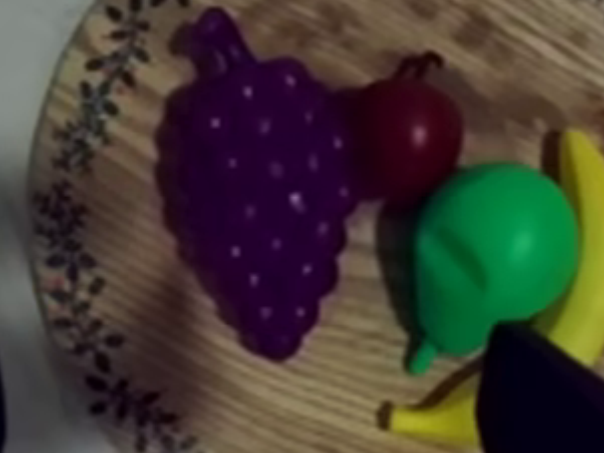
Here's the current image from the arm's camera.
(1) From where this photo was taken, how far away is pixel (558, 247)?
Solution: about 29.6cm
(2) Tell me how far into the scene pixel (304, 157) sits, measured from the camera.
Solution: about 28.4cm
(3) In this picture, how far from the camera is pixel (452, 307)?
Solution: about 30.6cm
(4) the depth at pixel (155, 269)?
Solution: about 31.9cm
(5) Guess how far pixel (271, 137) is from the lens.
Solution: about 28.1cm
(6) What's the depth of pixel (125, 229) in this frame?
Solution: about 31.6cm
